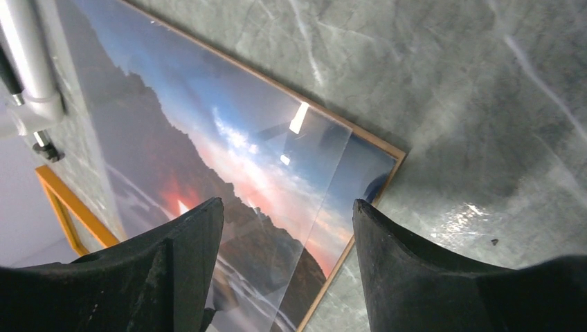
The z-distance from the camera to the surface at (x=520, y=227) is 12 centimetres.
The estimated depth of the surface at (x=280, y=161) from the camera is 18 centimetres.
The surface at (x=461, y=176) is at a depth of 13 centimetres.
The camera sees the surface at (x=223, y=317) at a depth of 39 centimetres.
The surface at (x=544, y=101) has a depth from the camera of 10 centimetres.
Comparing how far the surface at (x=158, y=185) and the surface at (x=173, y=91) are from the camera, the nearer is the surface at (x=173, y=91).
